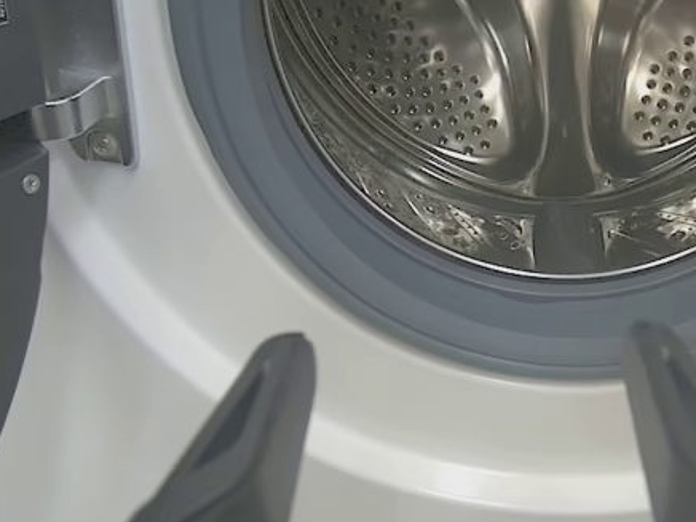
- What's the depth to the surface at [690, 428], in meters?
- 0.085 m
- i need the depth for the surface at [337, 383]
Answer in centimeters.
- 40.4 cm
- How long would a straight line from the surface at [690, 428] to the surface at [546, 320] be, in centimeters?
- 30.4 cm
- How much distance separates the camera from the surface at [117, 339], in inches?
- 15.0 in
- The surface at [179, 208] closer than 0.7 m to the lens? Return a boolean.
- True
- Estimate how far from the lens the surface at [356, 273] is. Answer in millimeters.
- 362 mm
